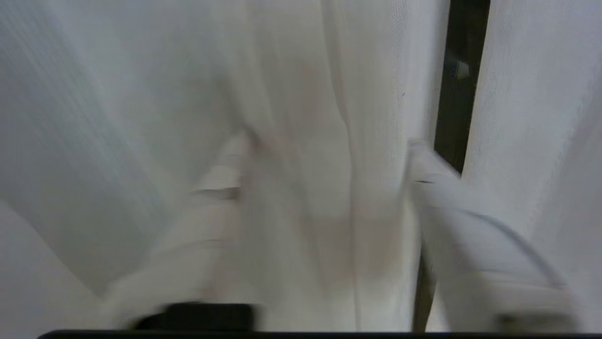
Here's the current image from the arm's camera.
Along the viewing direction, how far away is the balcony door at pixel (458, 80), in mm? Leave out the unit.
180

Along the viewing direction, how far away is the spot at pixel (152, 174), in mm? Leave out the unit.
212

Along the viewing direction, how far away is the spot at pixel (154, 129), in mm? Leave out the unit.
198

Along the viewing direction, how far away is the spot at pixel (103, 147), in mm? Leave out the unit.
202

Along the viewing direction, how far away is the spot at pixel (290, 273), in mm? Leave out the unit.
233

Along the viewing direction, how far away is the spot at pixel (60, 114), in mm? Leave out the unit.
191

